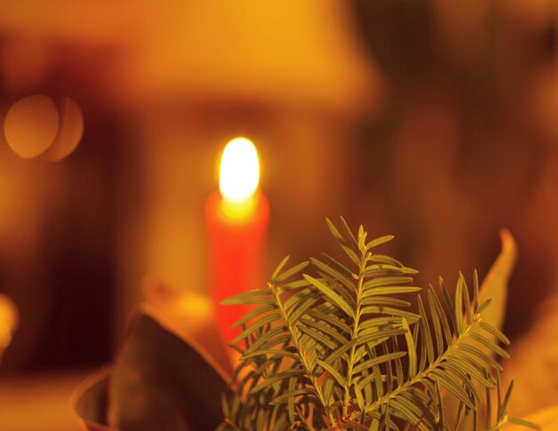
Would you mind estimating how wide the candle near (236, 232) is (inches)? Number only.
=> 0.8
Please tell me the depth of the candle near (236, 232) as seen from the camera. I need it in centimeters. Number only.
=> 33.8
